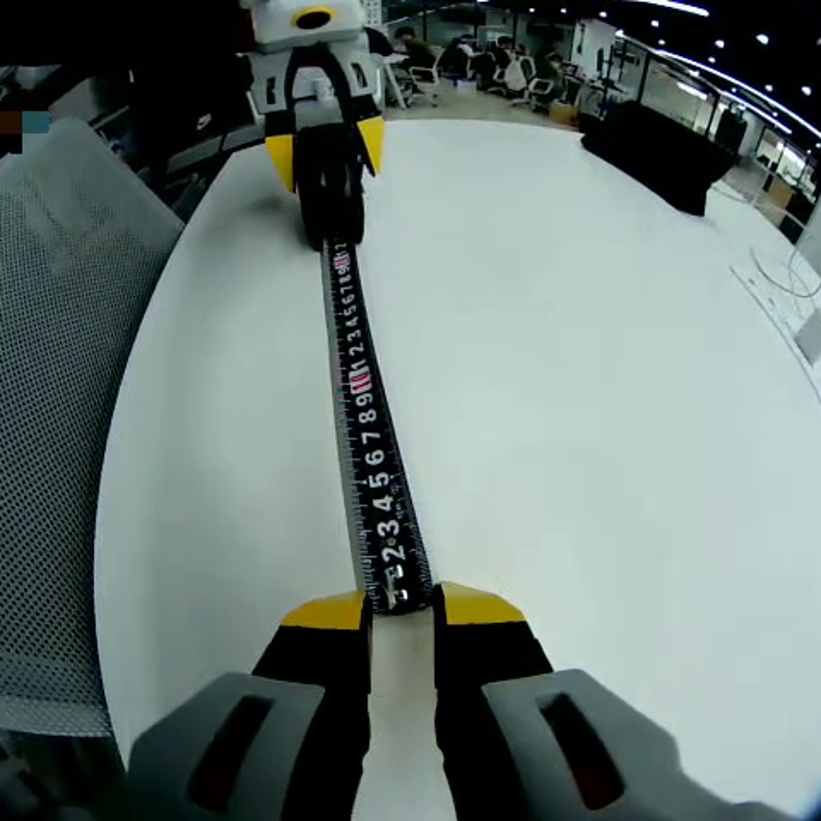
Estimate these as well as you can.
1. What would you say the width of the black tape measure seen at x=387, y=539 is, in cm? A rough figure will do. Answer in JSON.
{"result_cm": 2}
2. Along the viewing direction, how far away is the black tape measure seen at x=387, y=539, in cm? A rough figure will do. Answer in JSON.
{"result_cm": 13}
